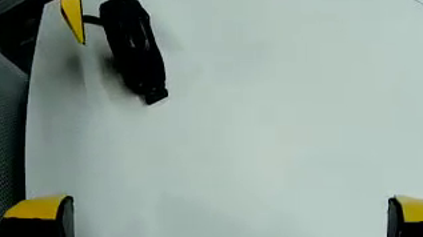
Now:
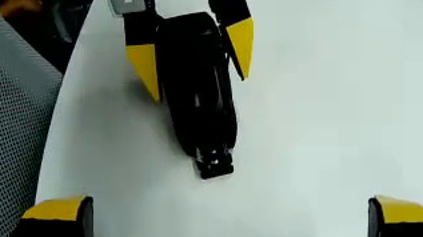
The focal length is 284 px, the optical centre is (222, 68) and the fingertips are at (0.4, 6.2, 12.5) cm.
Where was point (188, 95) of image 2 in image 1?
[125, 39]
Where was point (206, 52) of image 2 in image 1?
[133, 10]
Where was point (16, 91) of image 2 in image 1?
out of view
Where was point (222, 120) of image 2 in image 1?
[151, 57]
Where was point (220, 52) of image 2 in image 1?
[143, 12]
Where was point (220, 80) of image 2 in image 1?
[145, 29]
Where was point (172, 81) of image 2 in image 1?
[115, 35]
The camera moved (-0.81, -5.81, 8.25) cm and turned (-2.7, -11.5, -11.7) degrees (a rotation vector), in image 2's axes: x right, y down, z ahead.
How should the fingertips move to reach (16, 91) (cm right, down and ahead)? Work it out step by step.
In image 1: out of view, so can't triangulate
Depth ≈ 23.8 cm
Right of the camera ≈ -21.4 cm
Down from the camera ≈ 2.3 cm
Offset = (right, down, depth) - fingertips = (-21.4, 2.3, 23.8) - (0.4, 6.2, 12.5) = (-21.8, -3.9, 11.3) cm
Between the fingers? no
